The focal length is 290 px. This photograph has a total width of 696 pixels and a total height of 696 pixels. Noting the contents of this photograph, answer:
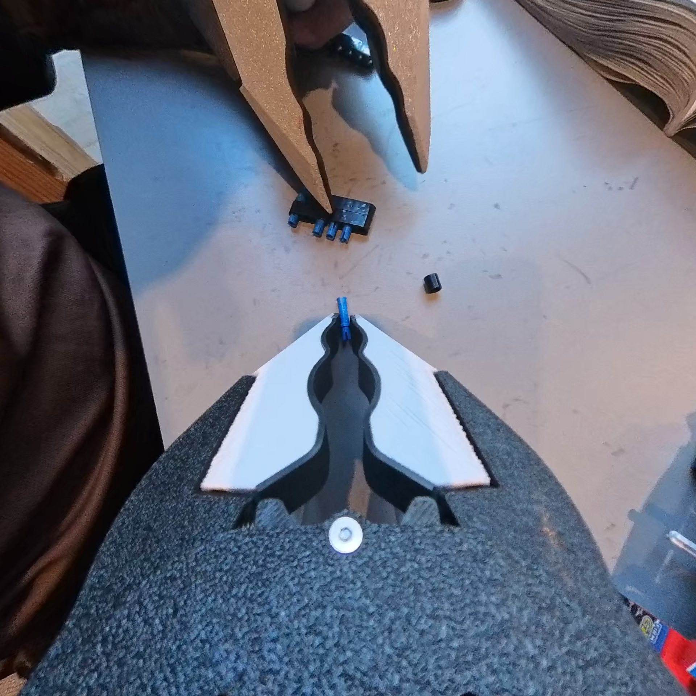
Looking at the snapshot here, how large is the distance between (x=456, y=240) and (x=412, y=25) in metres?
0.090

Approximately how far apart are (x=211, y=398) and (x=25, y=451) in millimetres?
121

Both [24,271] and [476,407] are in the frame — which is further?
[24,271]

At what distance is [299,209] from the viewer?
0.166 meters

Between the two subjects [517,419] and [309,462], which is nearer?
[309,462]

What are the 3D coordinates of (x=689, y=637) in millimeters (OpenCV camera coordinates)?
(132, 112, 113)

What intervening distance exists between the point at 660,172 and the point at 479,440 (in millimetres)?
201

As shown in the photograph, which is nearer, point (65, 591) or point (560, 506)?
point (560, 506)

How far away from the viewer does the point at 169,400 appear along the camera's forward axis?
153 millimetres

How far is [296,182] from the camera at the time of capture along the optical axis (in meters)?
0.178

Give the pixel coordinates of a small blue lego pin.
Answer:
(343,316)

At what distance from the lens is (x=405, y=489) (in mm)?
68

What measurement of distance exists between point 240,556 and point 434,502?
0.038m

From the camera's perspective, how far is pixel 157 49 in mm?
214

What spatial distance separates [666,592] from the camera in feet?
0.384

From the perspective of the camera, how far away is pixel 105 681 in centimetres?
3.7

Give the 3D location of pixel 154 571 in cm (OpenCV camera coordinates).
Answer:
(-3.3, 3.8, 5.0)

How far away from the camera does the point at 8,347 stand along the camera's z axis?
16.9 centimetres
